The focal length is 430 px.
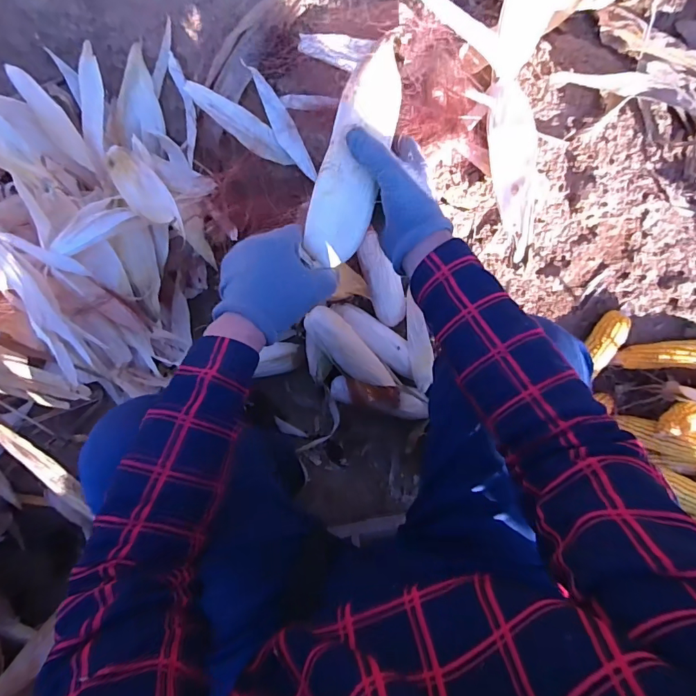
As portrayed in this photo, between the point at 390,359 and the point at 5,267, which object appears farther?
the point at 390,359

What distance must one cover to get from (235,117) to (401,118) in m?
0.24

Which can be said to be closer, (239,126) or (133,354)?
(239,126)

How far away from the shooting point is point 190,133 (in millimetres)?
662

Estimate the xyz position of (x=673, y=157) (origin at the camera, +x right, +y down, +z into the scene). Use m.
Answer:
(0.478, -0.280, 0.629)

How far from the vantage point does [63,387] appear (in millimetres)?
530

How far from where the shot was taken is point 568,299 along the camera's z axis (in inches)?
28.98

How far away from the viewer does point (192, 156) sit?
672mm

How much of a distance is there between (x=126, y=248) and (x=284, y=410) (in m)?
0.37

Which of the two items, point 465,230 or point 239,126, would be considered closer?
point 239,126

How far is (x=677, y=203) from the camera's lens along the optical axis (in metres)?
0.64

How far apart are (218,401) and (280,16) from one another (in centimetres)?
56.3

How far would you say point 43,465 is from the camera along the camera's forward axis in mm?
493

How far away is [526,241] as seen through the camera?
2.277 feet

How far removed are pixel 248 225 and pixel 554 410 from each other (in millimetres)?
507

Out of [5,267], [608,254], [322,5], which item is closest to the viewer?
[5,267]

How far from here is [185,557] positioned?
30.0 centimetres

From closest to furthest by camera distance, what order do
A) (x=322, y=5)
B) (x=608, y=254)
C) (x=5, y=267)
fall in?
1. (x=5, y=267)
2. (x=322, y=5)
3. (x=608, y=254)

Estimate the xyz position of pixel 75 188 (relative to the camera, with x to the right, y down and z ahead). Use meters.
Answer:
(-0.397, -0.232, 0.623)

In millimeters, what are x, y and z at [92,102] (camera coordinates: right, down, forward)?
(-373, -358, 626)

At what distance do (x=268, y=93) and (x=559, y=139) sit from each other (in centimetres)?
43.0

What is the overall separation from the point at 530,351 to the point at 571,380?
0.04 metres

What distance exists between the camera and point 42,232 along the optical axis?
0.54 metres
